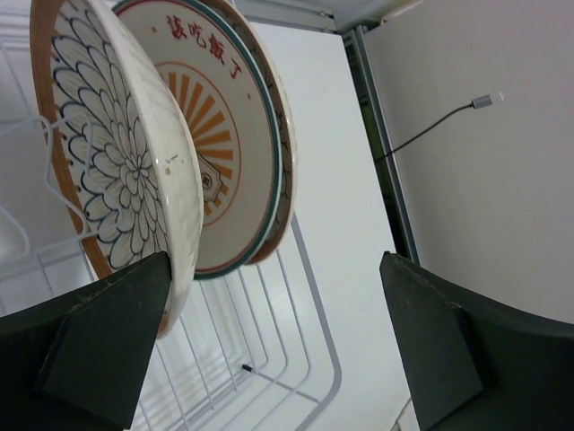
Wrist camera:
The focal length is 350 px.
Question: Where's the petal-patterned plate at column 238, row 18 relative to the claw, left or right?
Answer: left

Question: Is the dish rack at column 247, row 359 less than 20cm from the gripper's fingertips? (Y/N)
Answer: N

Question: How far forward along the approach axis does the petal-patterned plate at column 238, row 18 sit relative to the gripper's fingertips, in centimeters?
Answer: 13.6cm

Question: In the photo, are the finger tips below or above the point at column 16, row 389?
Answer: above

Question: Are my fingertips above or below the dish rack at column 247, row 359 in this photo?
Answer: above

